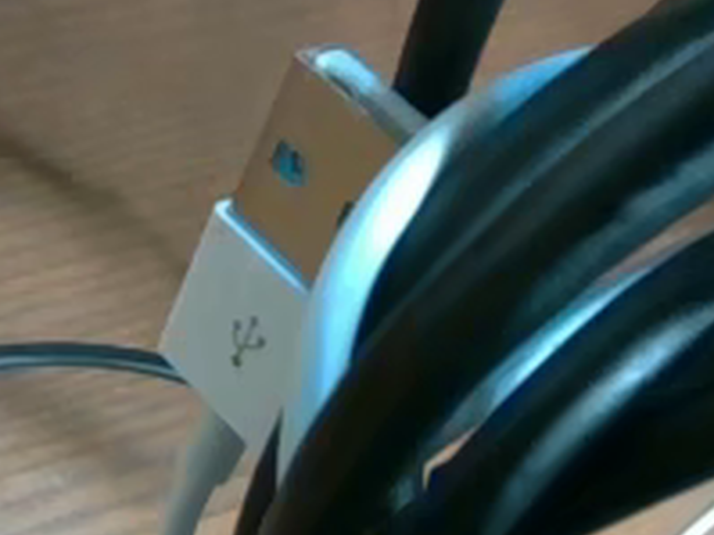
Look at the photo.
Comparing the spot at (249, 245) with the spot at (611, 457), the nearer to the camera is the spot at (611, 457).
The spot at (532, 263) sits 7.6 cm from the camera.
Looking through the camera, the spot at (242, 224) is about 11.6 cm away.
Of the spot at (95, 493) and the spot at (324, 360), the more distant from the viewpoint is the spot at (95, 493).
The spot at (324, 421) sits 8.0 cm from the camera.
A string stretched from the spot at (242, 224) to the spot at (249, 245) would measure 0.3 cm.
